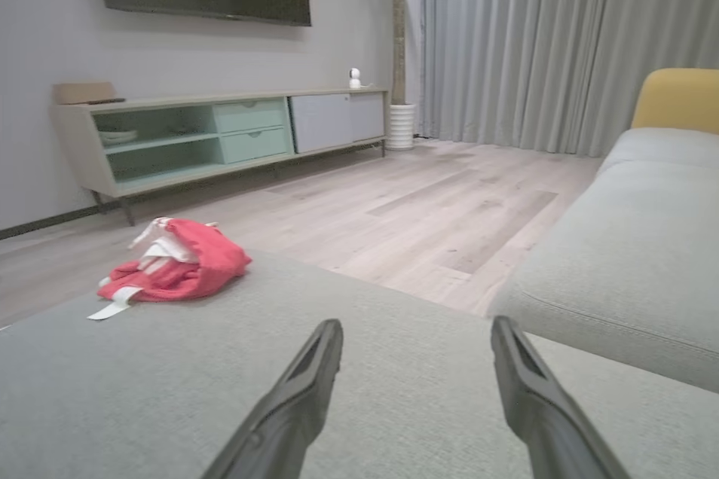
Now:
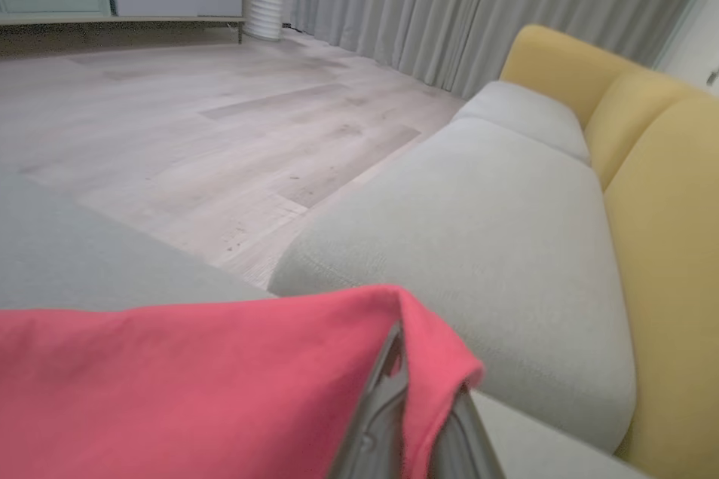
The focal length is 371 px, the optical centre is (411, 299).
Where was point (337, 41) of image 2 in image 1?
[460, 137]
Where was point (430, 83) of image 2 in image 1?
[554, 151]
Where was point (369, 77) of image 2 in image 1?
[495, 159]
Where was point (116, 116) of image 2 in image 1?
[307, 225]
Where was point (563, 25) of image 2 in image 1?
[690, 63]
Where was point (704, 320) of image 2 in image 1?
out of view
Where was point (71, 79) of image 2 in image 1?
[271, 204]
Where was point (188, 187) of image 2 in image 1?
[369, 270]
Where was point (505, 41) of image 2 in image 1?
[627, 94]
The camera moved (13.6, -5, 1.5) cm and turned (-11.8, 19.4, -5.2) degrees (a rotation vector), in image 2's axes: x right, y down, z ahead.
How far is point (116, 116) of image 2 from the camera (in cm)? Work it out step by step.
Match in image 1: (307, 225)
Lens distortion: too large to triangulate
Estimated depth ≈ 131.4 cm
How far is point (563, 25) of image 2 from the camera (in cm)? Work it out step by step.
Match in image 1: (690, 63)
Lens distortion: too large to triangulate
Estimated depth ≈ 275.2 cm
